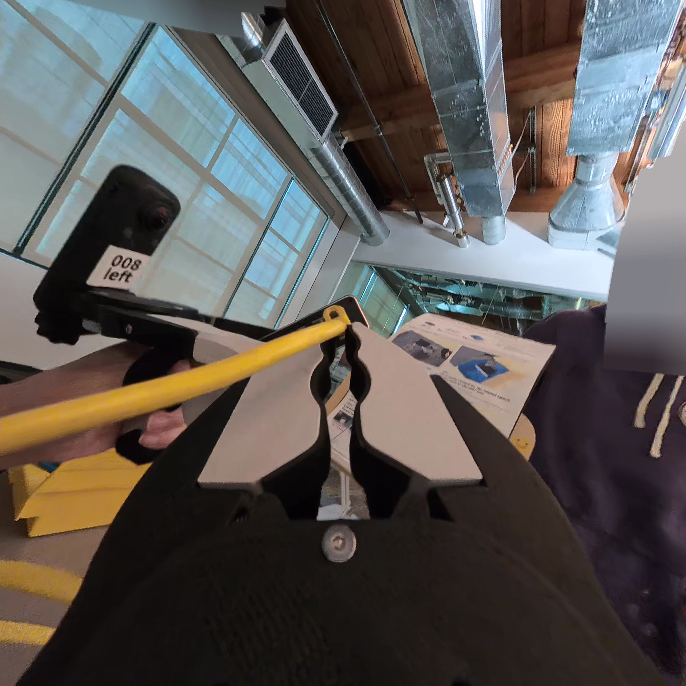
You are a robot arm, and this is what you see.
which is nearer, point (x=302, y=66) or point (x=81, y=501) Answer: point (x=81, y=501)
At what distance from the camera does point (x=500, y=527) appear? Answer: roughly 56 mm
dist point (x=81, y=501) to point (x=138, y=37)? Answer: roughly 3264 mm
depth from camera for point (x=92, y=528) Answer: roughly 323 mm
What's the distance from my viewpoint to point (x=138, y=37)? Answer: roughly 2119 mm
Give me the range from the camera to point (x=39, y=676). Answer: roughly 40 mm
